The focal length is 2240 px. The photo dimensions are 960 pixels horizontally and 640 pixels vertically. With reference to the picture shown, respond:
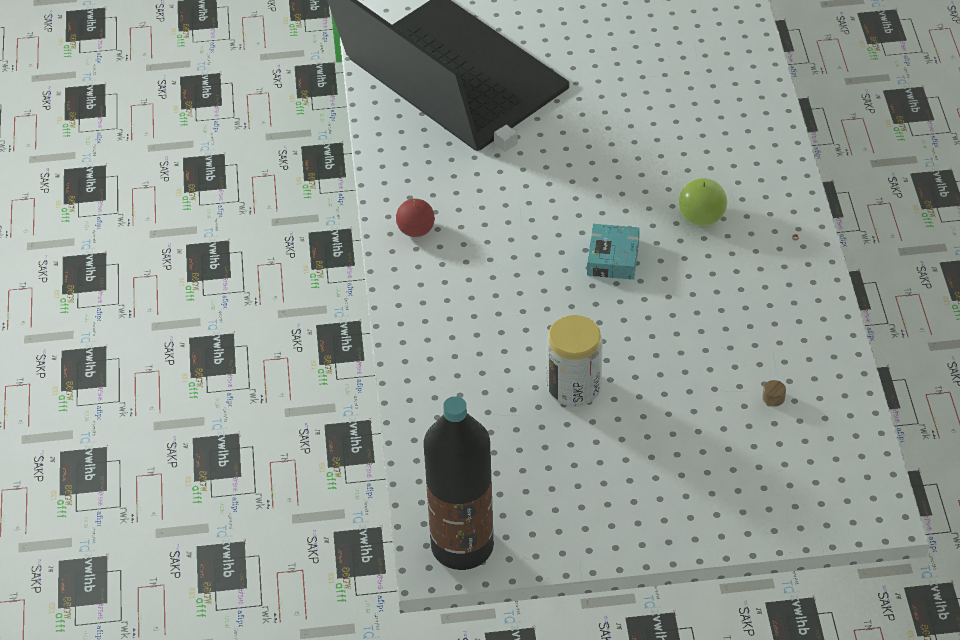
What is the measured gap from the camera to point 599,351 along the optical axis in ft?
10.527

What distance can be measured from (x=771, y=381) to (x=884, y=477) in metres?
0.219

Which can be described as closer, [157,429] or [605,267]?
[605,267]

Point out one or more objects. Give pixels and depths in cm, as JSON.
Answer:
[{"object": "box", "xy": [613, 251], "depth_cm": 343.1}, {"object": "bottle", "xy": [459, 488], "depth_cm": 295.0}]

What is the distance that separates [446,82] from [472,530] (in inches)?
31.84

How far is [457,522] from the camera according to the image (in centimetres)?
300.8

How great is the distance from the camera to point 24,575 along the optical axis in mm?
3997

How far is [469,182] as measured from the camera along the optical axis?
3.576 meters

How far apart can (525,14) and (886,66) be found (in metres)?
1.247

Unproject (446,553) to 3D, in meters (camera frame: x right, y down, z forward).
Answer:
(-0.046, 0.320, 3.073)

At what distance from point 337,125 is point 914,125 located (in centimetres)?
120.8

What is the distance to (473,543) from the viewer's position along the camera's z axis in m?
3.051

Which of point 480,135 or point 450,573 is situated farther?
point 480,135

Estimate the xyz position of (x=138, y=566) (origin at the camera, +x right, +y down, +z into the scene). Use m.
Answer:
(-0.610, 0.440, 4.003)

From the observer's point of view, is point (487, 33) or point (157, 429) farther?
point (157, 429)

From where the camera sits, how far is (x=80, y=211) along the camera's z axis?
4575mm

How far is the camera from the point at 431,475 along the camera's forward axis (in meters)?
2.956

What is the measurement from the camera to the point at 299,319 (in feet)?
14.343
